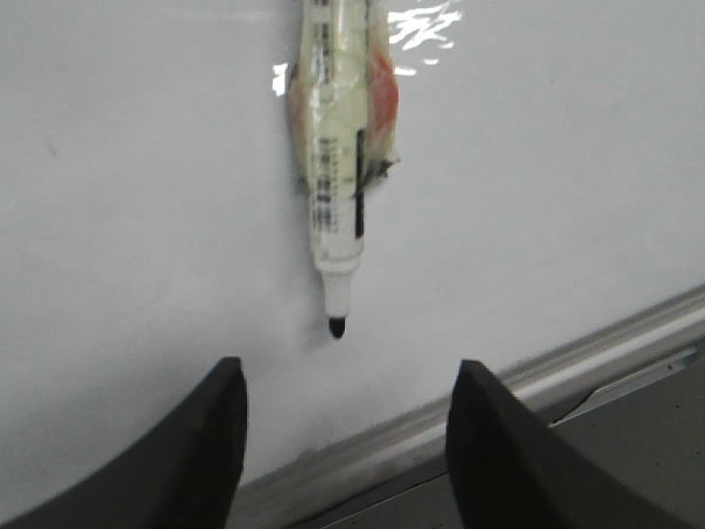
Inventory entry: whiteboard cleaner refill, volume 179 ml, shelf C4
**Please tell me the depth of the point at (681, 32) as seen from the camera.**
17.4 centimetres

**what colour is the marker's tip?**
The tip is black.

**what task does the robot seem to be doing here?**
Probably writing or drawing on a whiteboard

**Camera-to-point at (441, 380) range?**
20.2 centimetres

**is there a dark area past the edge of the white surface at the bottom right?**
Yes, there is

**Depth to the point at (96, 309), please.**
16.7 centimetres

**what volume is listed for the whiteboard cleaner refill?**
179 ml

